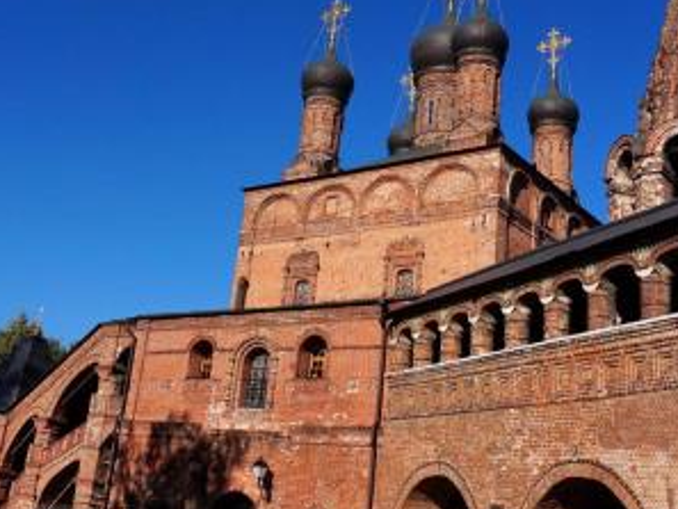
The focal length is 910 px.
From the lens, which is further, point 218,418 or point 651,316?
point 218,418

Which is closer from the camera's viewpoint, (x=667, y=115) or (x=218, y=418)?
(x=218, y=418)

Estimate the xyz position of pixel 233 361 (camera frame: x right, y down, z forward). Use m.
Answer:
(-2.72, 2.76, 23.76)

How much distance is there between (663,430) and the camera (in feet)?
41.7

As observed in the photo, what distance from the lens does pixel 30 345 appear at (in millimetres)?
34363

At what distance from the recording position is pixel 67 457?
26.9 metres

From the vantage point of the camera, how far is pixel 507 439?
1596 centimetres

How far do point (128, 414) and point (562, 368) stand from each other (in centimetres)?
1414

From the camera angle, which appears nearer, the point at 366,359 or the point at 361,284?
the point at 366,359

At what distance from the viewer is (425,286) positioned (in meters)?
27.0

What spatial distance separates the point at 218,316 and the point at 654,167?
14.2 metres

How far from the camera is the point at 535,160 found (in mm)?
34281

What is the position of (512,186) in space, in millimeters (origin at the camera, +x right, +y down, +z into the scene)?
(5246, -2079, 27247)

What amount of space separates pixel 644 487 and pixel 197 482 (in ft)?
43.3

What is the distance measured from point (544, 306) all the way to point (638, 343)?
8.73 ft

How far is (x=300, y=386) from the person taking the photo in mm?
22134

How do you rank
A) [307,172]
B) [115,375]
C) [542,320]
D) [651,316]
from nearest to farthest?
[651,316] < [542,320] < [115,375] < [307,172]

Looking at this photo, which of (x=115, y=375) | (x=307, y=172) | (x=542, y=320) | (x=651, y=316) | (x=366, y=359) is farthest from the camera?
(x=307, y=172)

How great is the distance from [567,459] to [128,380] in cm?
1477

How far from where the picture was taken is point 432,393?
1864cm

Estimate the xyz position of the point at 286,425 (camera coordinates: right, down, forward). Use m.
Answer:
(-1.25, 4.08, 22.08)

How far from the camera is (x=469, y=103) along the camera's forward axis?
98.5 feet

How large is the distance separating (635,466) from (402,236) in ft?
51.0
